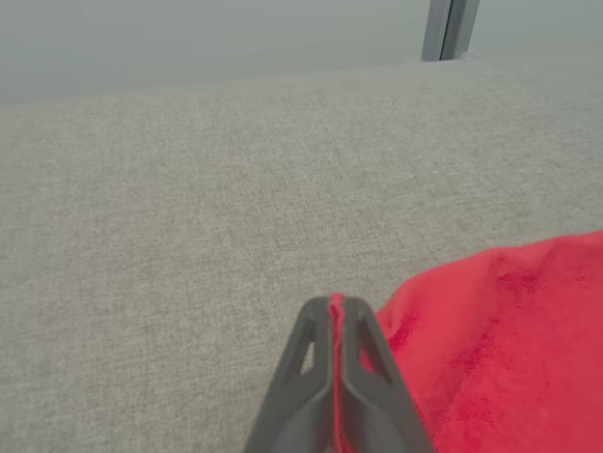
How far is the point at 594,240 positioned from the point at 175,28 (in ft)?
1.567

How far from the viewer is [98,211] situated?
184mm

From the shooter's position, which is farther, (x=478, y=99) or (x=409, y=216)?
(x=478, y=99)

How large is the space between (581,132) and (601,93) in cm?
6.2

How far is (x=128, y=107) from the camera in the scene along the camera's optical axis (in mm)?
258

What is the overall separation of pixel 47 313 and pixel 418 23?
0.551m

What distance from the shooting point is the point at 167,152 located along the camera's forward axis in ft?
0.713

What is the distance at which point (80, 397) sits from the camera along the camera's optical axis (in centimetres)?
12.6

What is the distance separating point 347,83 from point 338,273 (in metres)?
0.159

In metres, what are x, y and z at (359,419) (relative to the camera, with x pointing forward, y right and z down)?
(0.071, 0.009, 0.030)

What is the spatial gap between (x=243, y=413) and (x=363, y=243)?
7.0 cm

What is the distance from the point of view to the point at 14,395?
0.417ft

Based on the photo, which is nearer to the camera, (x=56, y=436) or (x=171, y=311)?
(x=56, y=436)

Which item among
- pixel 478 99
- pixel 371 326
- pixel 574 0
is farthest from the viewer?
pixel 574 0

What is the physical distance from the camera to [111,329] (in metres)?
0.141

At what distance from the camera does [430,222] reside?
17.2 cm

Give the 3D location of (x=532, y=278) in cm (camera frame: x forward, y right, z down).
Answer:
(14.1, 7.1, 1.6)

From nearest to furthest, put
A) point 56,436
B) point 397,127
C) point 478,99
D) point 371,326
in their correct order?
1. point 371,326
2. point 56,436
3. point 397,127
4. point 478,99

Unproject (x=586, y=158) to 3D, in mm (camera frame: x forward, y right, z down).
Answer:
(205, 127, -30)

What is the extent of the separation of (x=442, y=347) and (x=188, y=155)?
14.0 cm

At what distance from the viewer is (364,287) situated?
14.9cm

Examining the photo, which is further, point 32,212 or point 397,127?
point 397,127

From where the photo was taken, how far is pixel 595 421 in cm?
10.8
